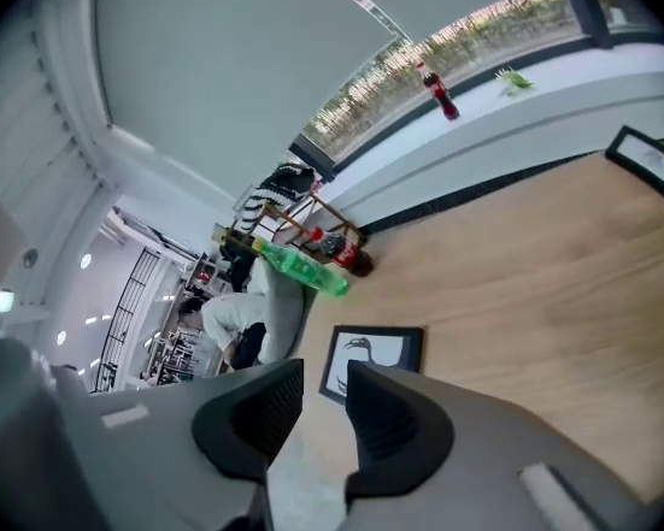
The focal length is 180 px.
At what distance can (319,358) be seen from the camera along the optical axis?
0.406 m

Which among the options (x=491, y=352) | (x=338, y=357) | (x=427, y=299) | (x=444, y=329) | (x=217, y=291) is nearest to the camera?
(x=491, y=352)

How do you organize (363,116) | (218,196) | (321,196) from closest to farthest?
(363,116) → (321,196) → (218,196)

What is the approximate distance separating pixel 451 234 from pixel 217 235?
250.2cm

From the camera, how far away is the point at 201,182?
147.1 cm

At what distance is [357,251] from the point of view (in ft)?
1.267

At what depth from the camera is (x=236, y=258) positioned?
6.050ft

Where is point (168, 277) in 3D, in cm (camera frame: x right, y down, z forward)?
(-680.9, 41.6, 598.4)

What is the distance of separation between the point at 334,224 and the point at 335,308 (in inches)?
36.90

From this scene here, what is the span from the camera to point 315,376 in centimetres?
38.7

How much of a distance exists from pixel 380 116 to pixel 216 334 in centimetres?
183.6

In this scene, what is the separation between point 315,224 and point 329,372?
1.157 metres

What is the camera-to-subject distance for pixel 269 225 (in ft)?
6.187

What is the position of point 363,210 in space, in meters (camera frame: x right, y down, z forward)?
(0.190, -0.338, 1.077)

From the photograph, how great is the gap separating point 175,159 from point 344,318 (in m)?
2.090

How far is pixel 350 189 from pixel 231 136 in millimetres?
903

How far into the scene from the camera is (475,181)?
0.661 meters

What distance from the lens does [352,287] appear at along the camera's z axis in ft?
1.455

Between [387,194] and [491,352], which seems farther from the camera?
[387,194]

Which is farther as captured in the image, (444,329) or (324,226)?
(324,226)

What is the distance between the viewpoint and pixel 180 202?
1.592m

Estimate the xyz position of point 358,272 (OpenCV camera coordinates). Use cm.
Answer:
(6.0, 1.6, 40.9)

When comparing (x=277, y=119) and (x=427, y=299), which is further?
(x=277, y=119)
